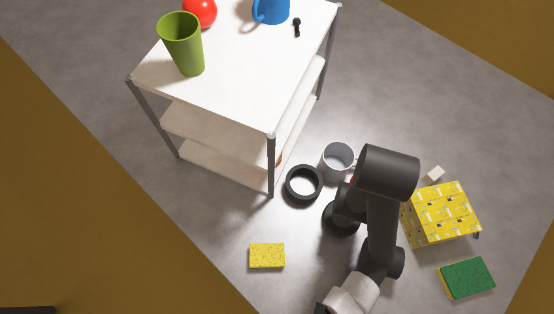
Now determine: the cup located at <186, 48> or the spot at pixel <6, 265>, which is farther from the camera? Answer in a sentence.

The spot at pixel <6, 265> is the farther one.

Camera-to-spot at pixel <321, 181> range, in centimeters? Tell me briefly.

Depth: 77.7 cm.

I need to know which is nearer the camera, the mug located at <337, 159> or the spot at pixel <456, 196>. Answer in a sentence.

The spot at pixel <456, 196> is nearer.

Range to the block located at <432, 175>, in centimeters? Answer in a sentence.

It's 80.0 cm away.

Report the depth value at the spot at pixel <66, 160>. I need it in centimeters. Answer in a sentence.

That's 176.5 cm.

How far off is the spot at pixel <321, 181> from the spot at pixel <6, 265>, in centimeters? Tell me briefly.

About 172.7 cm, straight-line.

